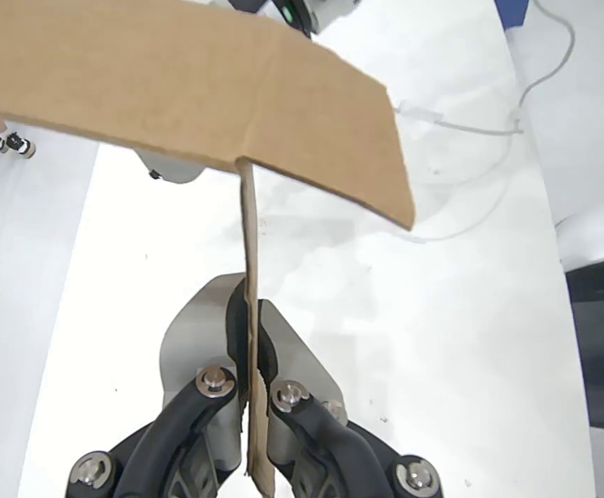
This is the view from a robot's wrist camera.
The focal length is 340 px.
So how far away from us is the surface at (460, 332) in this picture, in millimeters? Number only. 310
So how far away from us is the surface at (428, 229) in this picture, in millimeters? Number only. 361
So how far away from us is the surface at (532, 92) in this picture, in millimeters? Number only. 1252
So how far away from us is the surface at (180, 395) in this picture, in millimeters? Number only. 76
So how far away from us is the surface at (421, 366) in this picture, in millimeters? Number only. 305
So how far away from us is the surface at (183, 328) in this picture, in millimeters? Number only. 97
